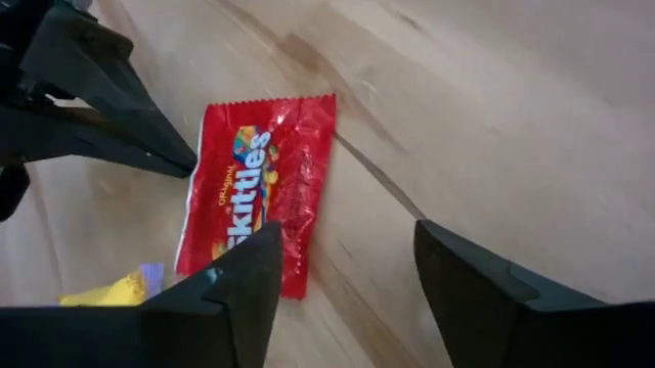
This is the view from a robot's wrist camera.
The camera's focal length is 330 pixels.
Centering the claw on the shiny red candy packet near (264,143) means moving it 1.5 in to the left and 0.8 in up.
